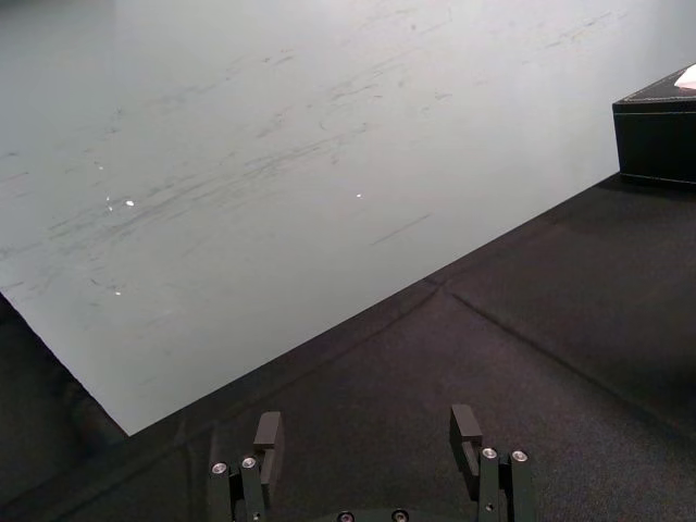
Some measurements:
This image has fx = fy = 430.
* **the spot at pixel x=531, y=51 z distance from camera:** 70.6 centimeters
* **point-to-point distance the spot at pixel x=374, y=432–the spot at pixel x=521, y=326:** 17.1 centimeters
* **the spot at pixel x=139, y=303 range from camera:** 63.6 centimeters
